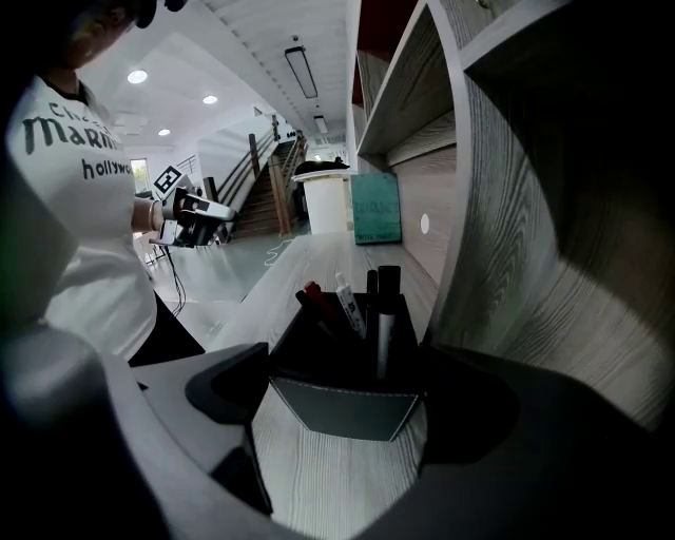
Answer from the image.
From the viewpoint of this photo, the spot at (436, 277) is 0.32 metres away.
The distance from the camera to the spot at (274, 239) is 2.46 metres.
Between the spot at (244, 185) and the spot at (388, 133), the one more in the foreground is the spot at (388, 133).
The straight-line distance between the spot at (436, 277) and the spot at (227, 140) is 4.41 metres.
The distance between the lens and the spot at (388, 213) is 0.54 metres.
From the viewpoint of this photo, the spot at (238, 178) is 2.95 metres away.
